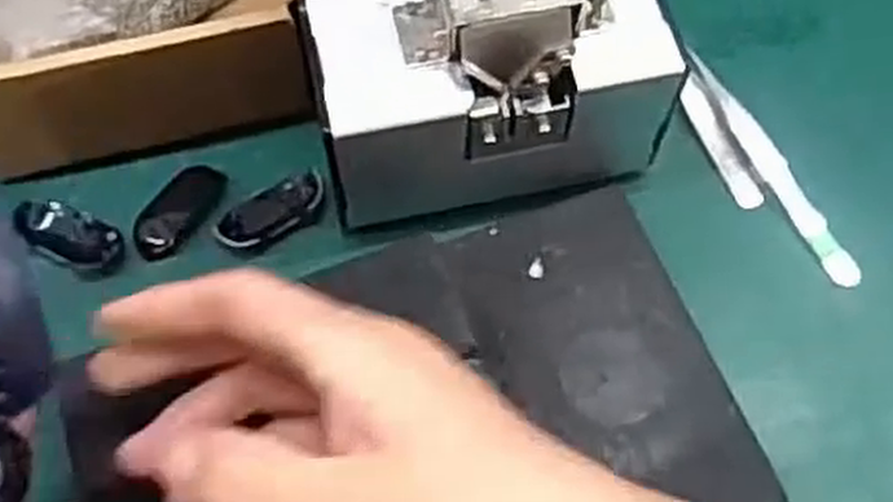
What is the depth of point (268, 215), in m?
0.394
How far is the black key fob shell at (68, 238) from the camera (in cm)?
38.9
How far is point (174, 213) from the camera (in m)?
0.395
